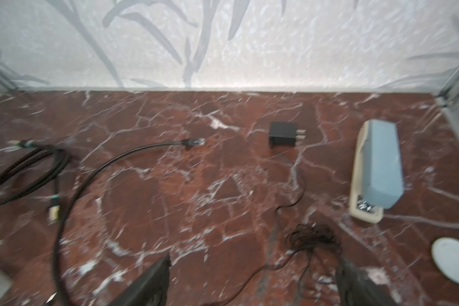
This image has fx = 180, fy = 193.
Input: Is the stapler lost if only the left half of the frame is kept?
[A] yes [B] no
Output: [A]
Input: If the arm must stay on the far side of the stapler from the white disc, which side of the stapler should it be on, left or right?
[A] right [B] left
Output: [B]
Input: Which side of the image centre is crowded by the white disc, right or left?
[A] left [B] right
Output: [B]
